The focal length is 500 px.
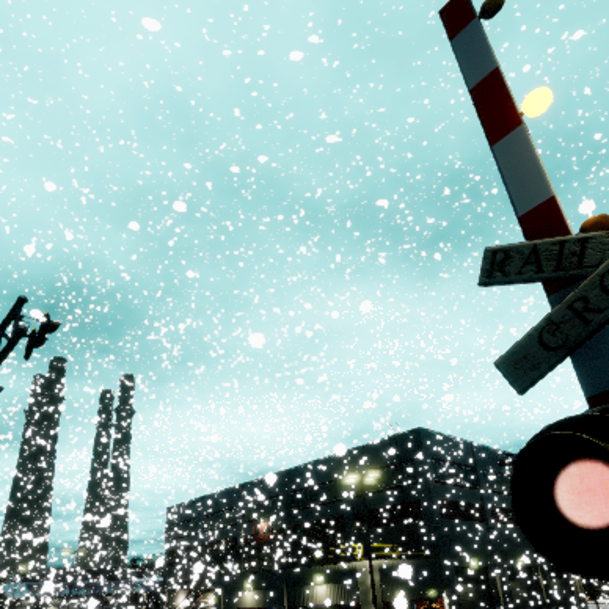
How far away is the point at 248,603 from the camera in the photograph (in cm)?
3556

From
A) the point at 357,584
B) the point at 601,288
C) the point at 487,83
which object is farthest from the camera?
the point at 357,584

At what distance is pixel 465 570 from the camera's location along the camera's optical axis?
119ft

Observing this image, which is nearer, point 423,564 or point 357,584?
point 357,584

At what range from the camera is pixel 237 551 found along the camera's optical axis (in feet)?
157

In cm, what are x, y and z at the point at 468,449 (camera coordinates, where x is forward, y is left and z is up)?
(4332, -1463, -1326)

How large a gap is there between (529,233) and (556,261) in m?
0.37

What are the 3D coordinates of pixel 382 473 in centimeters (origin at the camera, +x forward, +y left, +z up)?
(4051, -654, -1446)

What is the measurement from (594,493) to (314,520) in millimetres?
46128

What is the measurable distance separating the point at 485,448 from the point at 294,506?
752 inches

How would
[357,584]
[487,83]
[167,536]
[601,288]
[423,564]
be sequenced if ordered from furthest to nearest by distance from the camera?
[167,536]
[423,564]
[357,584]
[487,83]
[601,288]

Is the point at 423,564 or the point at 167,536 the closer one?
the point at 423,564

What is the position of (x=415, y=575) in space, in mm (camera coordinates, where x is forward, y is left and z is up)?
(31577, -7515, -18489)

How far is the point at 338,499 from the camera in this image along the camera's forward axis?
1688 inches

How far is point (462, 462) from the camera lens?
41722 millimetres

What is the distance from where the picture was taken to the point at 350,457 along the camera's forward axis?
43.5 metres

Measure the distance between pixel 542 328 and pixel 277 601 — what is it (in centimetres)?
3731

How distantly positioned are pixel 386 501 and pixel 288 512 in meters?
12.1

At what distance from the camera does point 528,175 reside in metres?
3.43

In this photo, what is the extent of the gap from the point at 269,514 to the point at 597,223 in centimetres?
5151

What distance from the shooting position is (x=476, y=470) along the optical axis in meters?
42.6

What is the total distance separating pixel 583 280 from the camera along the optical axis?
2.90m
